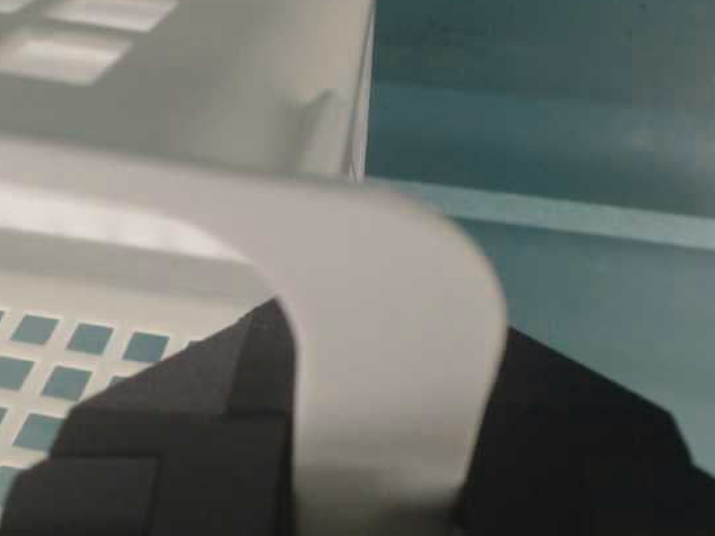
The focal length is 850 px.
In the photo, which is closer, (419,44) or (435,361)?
(435,361)

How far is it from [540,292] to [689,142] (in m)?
0.078

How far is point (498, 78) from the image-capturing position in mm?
294

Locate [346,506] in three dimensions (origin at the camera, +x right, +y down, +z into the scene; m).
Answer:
(-0.001, 0.026, 0.094)

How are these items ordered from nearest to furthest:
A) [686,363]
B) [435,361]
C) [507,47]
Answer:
[435,361] < [507,47] < [686,363]

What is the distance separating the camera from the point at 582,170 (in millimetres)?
307

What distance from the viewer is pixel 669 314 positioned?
332 millimetres

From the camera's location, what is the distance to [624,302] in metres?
0.332

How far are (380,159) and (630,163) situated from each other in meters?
0.088

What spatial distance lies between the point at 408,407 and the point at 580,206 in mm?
241

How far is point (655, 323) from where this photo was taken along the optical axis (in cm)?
33.5

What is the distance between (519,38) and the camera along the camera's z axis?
0.941 feet

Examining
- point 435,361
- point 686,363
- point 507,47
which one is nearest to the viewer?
point 435,361

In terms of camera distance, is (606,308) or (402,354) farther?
(606,308)

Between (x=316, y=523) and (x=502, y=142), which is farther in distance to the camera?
(x=502, y=142)

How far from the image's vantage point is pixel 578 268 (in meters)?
0.327

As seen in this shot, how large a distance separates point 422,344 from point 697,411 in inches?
11.95

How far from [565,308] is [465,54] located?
109 millimetres

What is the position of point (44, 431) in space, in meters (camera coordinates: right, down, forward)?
(-0.161, 0.084, 0.434)

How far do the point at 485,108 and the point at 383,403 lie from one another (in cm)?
22.7

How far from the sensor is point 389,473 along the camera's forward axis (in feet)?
0.301

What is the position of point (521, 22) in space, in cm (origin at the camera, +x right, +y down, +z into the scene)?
(5.4, -8.0, 28.4)

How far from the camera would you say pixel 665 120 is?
0.962 ft
